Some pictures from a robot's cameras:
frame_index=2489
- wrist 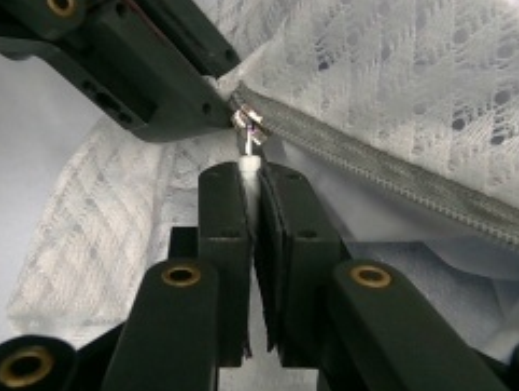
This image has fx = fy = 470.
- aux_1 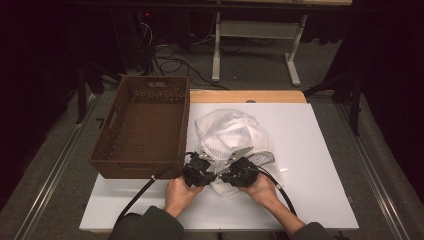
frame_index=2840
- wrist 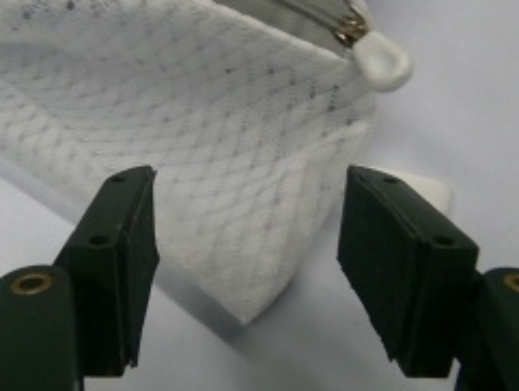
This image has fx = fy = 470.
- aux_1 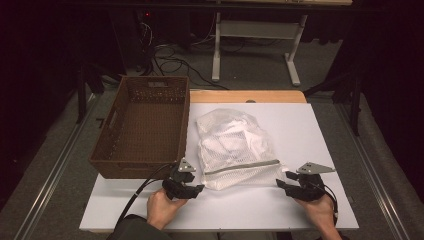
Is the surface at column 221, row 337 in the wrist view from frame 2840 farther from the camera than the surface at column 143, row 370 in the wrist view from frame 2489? yes
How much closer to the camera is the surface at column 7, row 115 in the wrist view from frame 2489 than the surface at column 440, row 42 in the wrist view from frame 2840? 4.2 cm
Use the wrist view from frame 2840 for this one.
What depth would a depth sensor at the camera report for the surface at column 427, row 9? 19.2 cm
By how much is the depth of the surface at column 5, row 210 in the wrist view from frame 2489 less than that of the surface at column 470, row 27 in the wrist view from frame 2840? 5.5 cm
